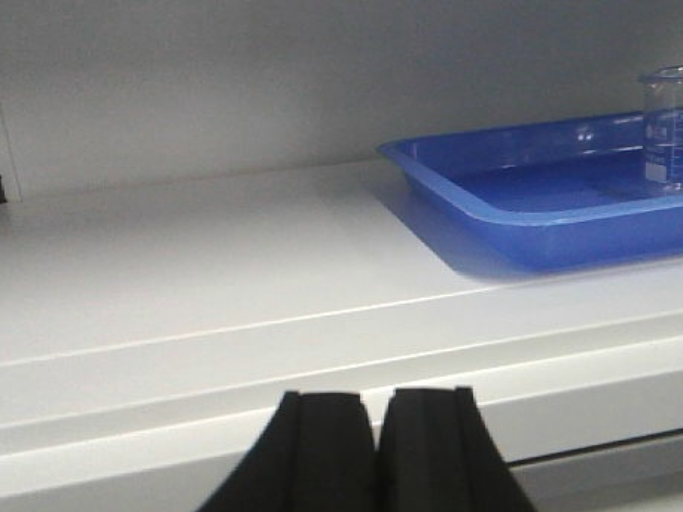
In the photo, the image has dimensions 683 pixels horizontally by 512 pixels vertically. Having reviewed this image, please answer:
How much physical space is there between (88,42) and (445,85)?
30.2cm

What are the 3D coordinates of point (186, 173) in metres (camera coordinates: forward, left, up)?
(0.640, 0.132, 0.071)

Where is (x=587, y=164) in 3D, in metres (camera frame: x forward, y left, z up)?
(0.537, -0.182, 0.068)

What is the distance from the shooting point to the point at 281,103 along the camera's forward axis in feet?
2.094

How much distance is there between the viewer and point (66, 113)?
1.999ft

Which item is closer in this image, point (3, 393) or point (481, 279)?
point (3, 393)

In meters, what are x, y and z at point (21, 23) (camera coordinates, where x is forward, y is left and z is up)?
(0.586, 0.247, 0.181)

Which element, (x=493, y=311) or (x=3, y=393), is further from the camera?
(x=493, y=311)

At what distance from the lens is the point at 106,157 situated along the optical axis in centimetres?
62.4

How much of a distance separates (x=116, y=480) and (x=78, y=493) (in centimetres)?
1.2

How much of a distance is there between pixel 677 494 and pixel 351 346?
0.443 ft

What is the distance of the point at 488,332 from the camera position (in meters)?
0.281

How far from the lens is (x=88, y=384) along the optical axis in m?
0.273

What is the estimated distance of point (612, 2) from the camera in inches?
26.27

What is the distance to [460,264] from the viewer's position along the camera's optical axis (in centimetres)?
35.8

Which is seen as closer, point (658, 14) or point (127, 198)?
point (127, 198)

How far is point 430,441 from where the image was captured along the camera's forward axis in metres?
0.093

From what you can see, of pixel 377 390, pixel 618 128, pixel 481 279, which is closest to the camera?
pixel 377 390

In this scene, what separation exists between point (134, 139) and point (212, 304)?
0.329 metres

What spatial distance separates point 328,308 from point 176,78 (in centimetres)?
36.8

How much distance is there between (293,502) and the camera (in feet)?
0.273

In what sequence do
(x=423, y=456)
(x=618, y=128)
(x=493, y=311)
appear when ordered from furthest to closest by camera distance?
1. (x=618, y=128)
2. (x=493, y=311)
3. (x=423, y=456)

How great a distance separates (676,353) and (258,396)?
0.496ft
